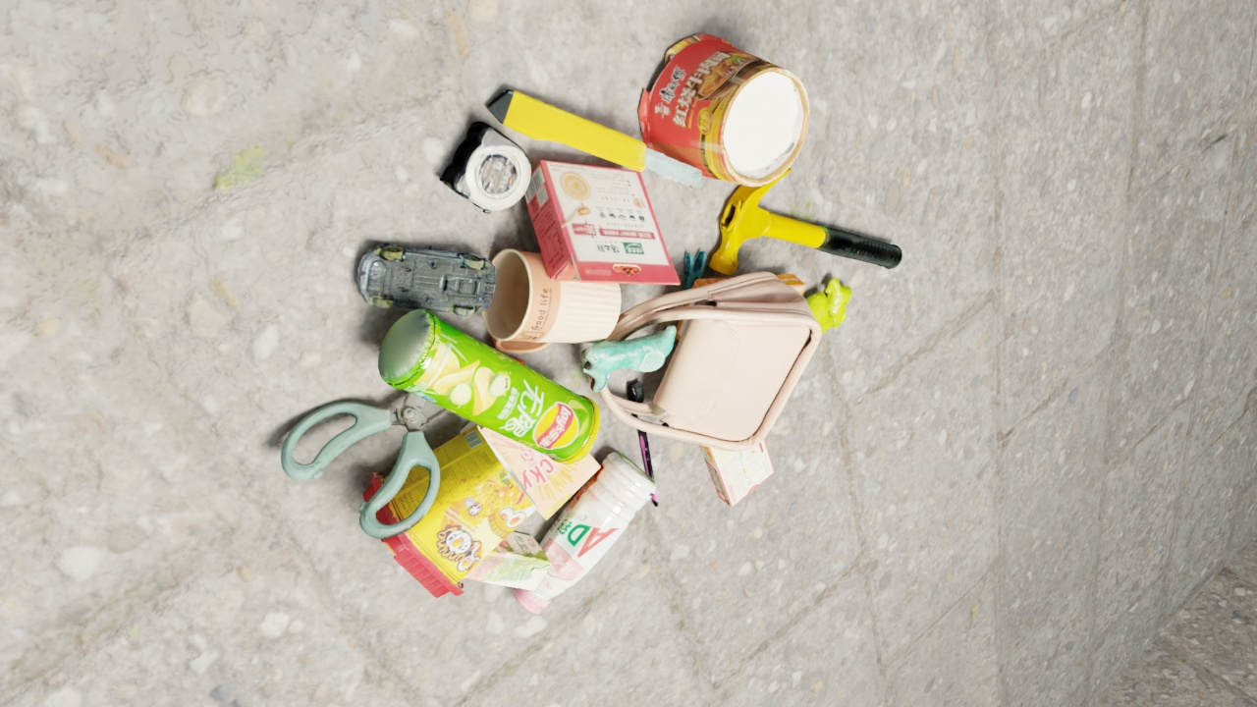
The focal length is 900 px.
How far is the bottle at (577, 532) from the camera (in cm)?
100.5
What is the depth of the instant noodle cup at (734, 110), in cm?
85.9
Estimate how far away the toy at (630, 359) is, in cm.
87.6
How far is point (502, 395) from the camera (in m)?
0.784
